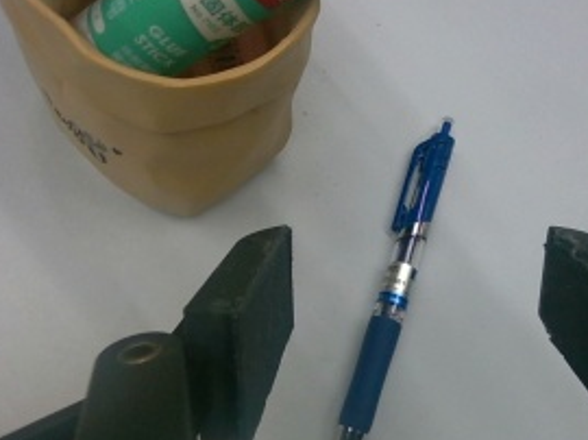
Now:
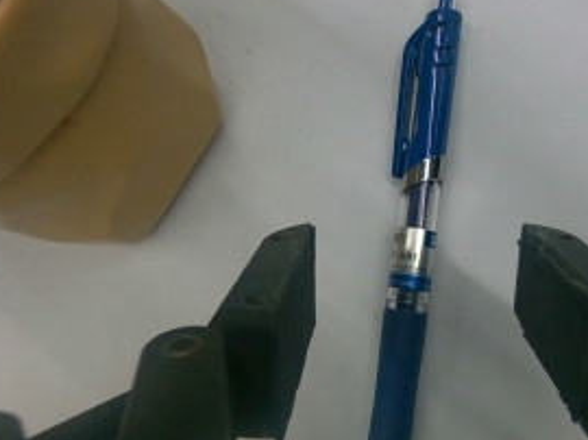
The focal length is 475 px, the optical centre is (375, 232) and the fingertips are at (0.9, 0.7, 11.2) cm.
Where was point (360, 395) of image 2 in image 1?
[338, 382]
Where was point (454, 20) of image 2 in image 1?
[450, 143]
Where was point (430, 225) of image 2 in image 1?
[414, 265]
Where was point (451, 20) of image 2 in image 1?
[449, 142]
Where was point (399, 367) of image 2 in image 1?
[378, 358]
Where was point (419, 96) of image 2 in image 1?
[419, 183]
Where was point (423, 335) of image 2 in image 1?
[396, 339]
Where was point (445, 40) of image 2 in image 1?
[443, 152]
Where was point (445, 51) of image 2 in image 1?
[442, 159]
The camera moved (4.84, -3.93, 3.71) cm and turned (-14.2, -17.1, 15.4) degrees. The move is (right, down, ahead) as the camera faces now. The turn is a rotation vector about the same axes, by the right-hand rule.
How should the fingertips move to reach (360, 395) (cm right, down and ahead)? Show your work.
Same point in image 1: (338, 382)
Lens distortion: small
With the camera's turn undone = (338, 382) rotated by (14.2, 17.1, -15.4) degrees = (504, 248)
Parallax in y = 248 - 395 = -147 px
Pixels from centre = 248 - 232 = 16 px
Depth = (focal length * move down - pixels from centre * move ahead) / parallax = (475 * (-3.93) - 16 * 3.71) / (-147) = (-1866.75 - 59.36) / (-147) = -1926.11 / (-147) = 13.1 cm
Right of the camera = (x - centre x) * depth / focal length = (360 - 375) * 13.1 / 475 = -0.4 cm
Down from the camera = (y - centre y) * depth / focal length = (395 - 232) * 13.1 / 475 = 4.5 cm
Offset = (right, down, depth) - fingertips = (-0.4, 4.5, 13.1) - (0.9, 0.7, 11.2) = (-1.3, 3.8, 1.9) cm
If I closed now, would that point be between the fingertips? no
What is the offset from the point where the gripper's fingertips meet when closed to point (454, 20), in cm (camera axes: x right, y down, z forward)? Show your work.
Same point in image 1: (450, 143)
Lens distortion: small
With the camera's turn undone = (450, 143) rotated by (14.2, 17.1, -15.4) degrees = (570, -45)
Parallax in x = 570 - 454 = 116 px
Pixels from centre = 570 - 375 = 195 px
Depth = (focal length * move right - pixels from centre * move ahead) / parallax = (475 * 4.84 - 195 * 3.71) / 116 = (2299 - 723.45) / 116 = 1575.55 / 116 = 13.6 cm
Right of the camera = (x - centre x) * depth / focal length = (454 - 375) * 13.6 / 475 = 2.3 cm
Down from the camera = (y - centre y) * depth / focal length = (20 - 232) * 13.6 / 475 = -6.1 cm
Offset = (right, down, depth) - fingertips = (2.3, -6.1, 13.6) - (0.9, 0.7, 11.2) = (1.4, -6.8, 2.4) cm
If I closed now, would that point be between the fingertips? no
